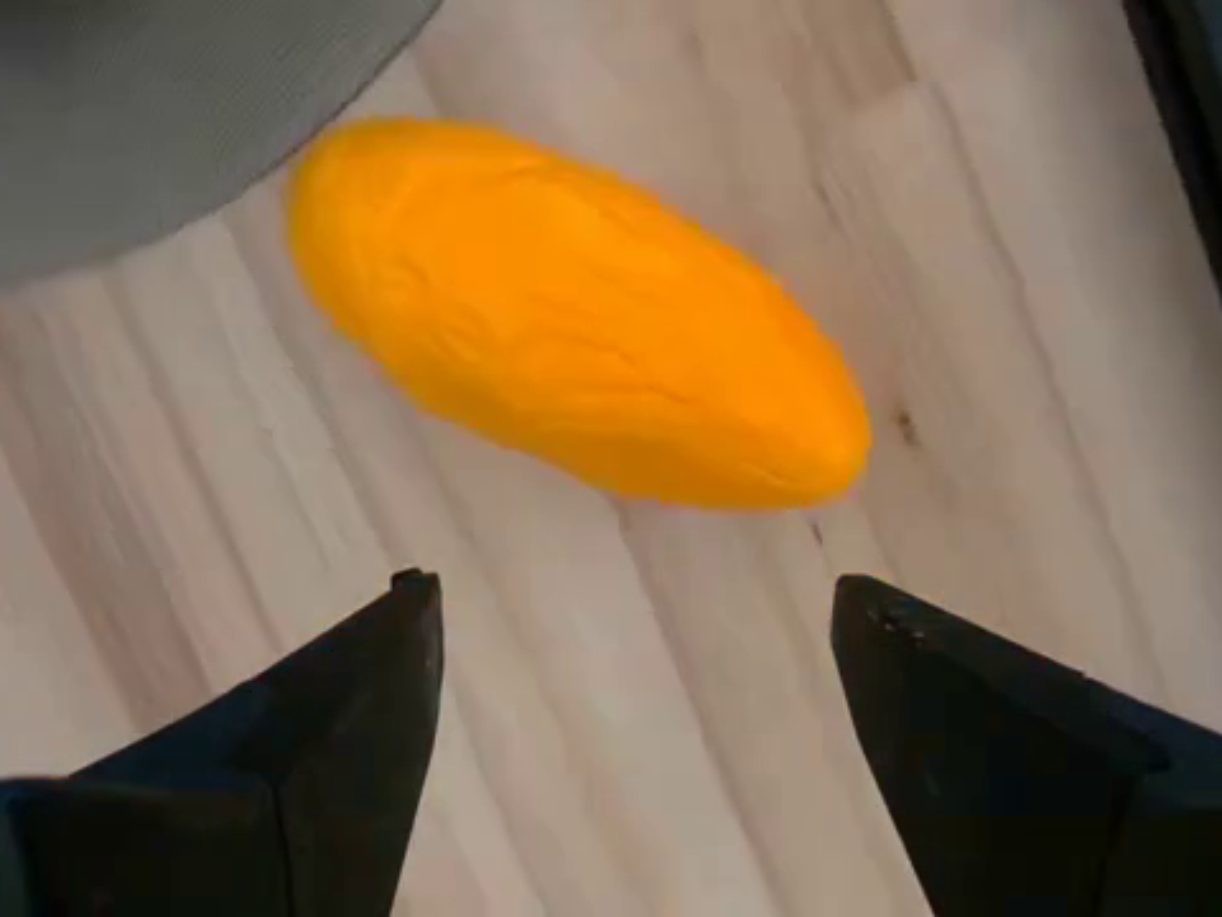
**Question:** Check whether the yellow-orange fruit measures more than 7cm from side to side. Write 1 for yes and 0 for no.
**Answer:** 0

**Question:** Need to know how long the yellow-orange fruit is before moving on. [centimetres] Roughly is fine.
**Answer:** roughly 11cm

